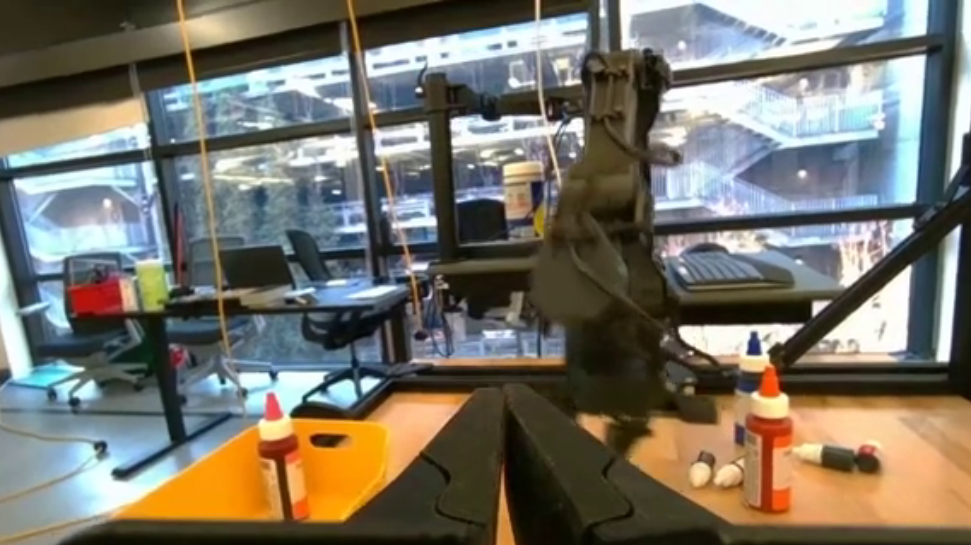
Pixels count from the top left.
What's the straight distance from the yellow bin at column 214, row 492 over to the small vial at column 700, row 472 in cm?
42.5 centimeters.
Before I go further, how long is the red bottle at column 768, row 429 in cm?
11.9 centimeters.
